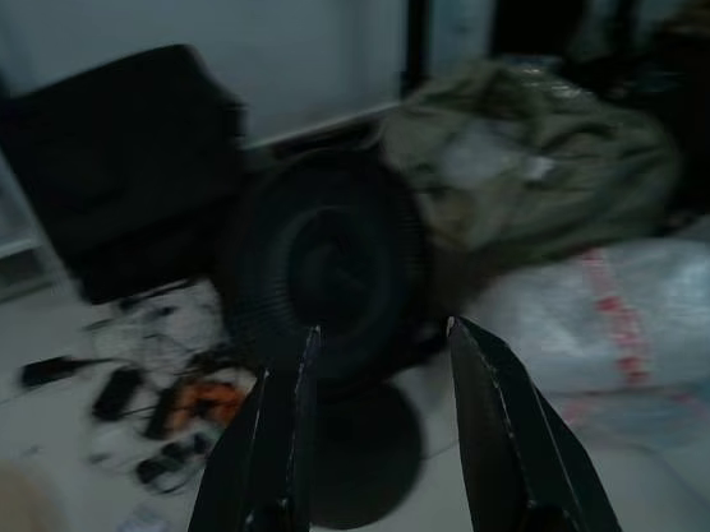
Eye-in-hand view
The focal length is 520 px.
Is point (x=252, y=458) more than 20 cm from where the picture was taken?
no
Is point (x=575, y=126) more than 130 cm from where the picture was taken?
no
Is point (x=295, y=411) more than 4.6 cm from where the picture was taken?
yes
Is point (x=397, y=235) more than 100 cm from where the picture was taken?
no
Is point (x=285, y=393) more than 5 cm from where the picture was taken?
yes
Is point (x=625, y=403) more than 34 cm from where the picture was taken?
yes
